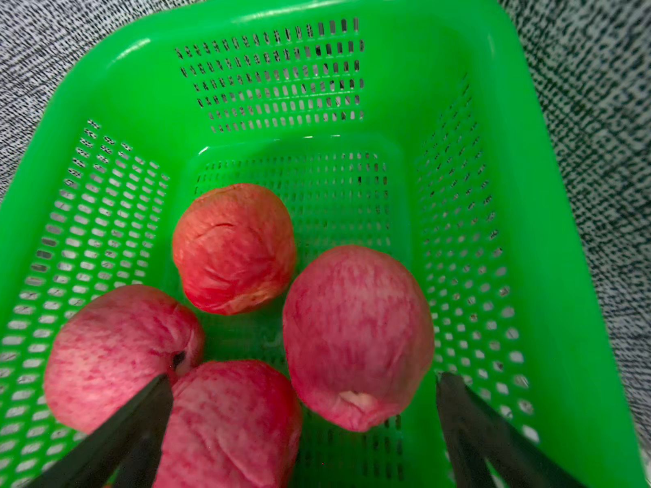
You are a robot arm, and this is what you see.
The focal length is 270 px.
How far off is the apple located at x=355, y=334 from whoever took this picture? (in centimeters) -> 11.7
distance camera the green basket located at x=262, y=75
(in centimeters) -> 19.3
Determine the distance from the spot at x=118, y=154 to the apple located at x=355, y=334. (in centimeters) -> 20.5
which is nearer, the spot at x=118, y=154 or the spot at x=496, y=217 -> spot at x=496, y=217
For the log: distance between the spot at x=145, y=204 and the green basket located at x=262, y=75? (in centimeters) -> 13.2
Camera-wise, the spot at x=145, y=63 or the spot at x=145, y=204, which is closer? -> spot at x=145, y=63
